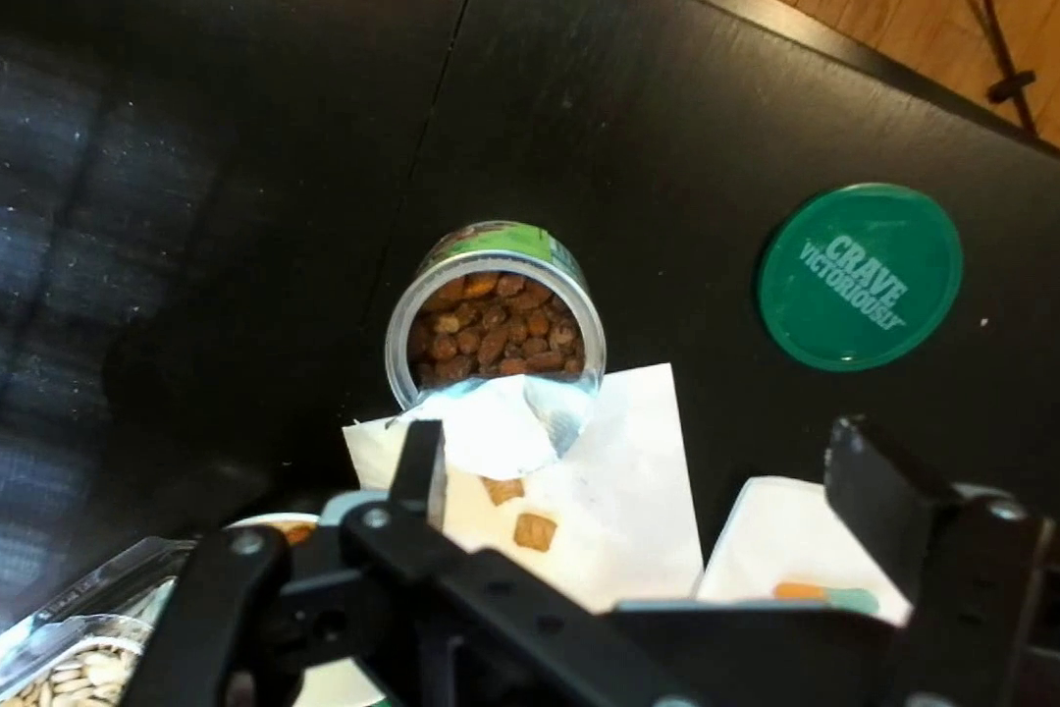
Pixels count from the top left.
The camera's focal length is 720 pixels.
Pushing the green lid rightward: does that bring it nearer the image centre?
no
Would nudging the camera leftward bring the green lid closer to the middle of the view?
no
